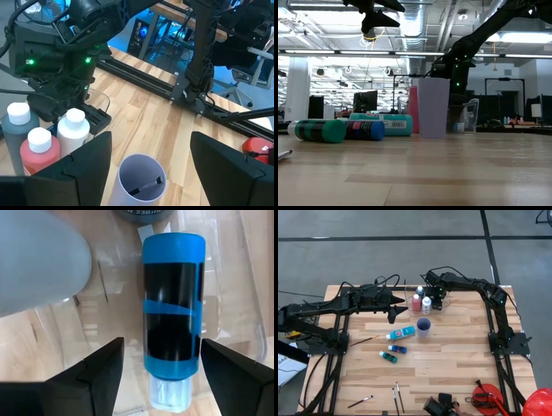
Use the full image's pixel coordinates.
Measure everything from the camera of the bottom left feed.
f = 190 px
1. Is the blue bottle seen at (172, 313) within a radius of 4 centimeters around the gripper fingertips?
Yep
